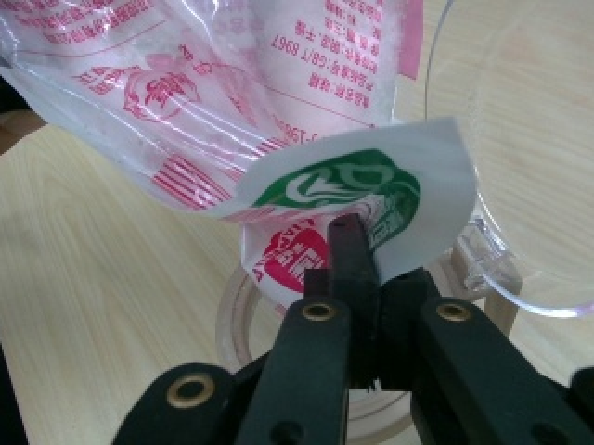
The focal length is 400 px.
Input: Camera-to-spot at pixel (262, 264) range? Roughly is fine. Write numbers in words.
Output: One hundred twenty-seven millimetres.
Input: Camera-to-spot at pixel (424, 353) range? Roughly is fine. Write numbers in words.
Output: Seventy millimetres.
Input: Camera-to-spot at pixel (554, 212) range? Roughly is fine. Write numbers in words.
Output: Two hundred thirty-seven millimetres.
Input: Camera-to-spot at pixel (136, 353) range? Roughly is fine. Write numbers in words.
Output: Two hundred forty-five millimetres.
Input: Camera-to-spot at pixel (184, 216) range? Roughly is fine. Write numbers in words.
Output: Three hundred six millimetres.
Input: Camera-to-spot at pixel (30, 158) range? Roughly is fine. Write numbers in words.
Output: Three hundred ninety-eight millimetres.
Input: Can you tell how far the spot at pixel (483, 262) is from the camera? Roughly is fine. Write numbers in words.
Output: One hundred fifteen millimetres.
